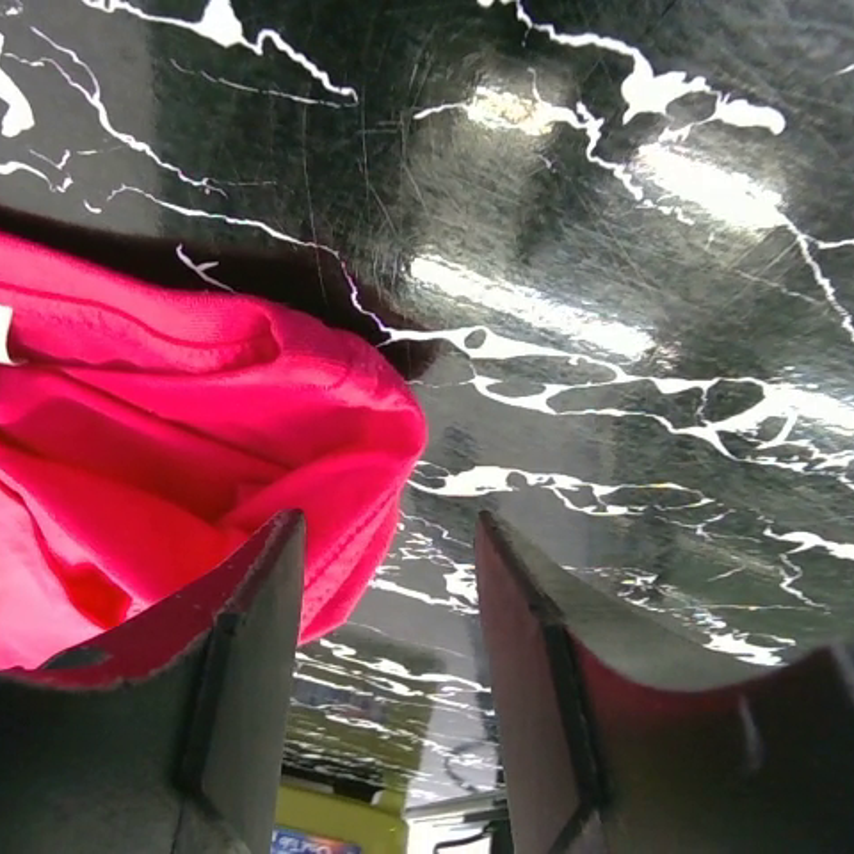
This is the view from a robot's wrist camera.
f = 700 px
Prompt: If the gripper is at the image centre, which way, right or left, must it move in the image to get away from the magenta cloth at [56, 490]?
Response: right

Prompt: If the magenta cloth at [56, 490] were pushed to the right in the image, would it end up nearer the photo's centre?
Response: yes

